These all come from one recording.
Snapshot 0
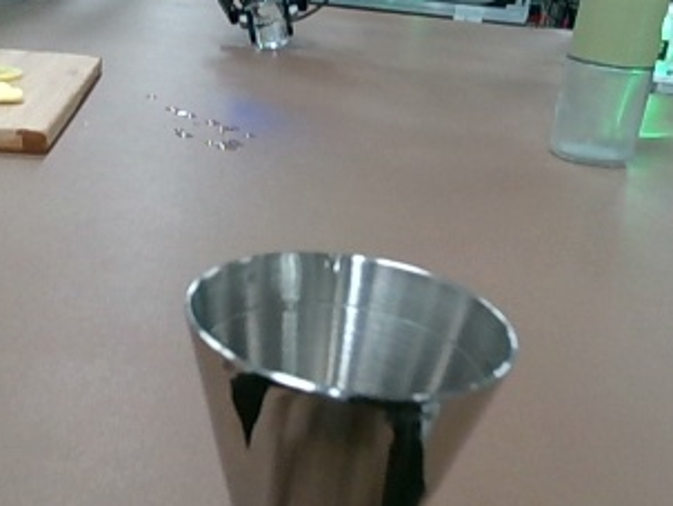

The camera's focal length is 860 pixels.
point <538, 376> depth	36.8 cm.
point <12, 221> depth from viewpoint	46.2 cm.
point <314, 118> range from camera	79.2 cm.
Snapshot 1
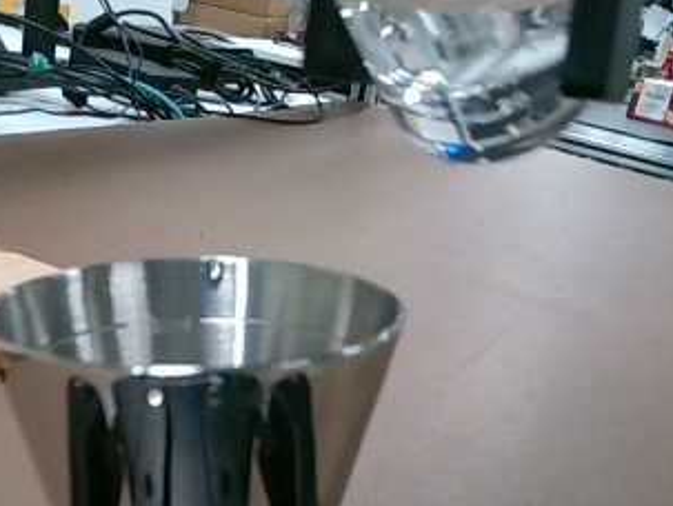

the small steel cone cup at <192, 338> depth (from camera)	10.9 cm.
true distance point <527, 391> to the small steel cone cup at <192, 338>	34.4 cm.
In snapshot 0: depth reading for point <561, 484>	29.4 cm.
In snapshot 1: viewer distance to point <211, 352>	10.8 cm.
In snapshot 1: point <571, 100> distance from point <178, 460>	16.5 cm.
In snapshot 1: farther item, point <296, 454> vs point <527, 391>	Point <527, 391>.
